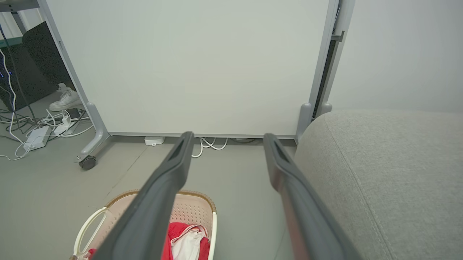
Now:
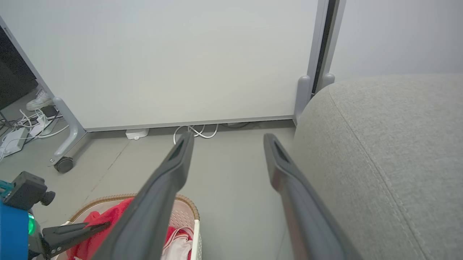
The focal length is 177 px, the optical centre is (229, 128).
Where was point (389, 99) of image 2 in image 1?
[367, 127]
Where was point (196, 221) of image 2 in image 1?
[214, 213]
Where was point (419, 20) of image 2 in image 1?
[403, 64]
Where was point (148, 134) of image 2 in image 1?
[164, 142]
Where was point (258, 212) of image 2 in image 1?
[261, 216]
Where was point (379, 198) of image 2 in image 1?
[352, 192]
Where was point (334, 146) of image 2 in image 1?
[325, 158]
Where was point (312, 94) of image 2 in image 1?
[312, 118]
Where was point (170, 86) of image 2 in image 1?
[192, 102]
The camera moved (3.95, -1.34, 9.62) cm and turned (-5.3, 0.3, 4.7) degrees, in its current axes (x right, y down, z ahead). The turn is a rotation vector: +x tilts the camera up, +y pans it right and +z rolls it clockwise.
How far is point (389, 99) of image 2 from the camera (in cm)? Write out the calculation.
Same point in image 1: (367, 127)
Lens distortion: too large to triangulate
Depth ≈ 24.8 cm
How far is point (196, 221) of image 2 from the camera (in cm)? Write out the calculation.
Same point in image 1: (214, 213)
Lens distortion: small
Corrected for the turn = (214, 213) rotated by (5.3, -0.3, -4.7) degrees = (220, 195)
Shift in y = 195 - 221 = -26 px
Pixels from centre = 195 - 128 = 67 px
Depth = (focal length · move down - pixels from centre · move ahead) / shift = (177 · (-1.34) - 67 · 9.62) / (-26) = (-237.18 - 644.54) / (-26) = -881.72 / (-26) = 33.9 cm
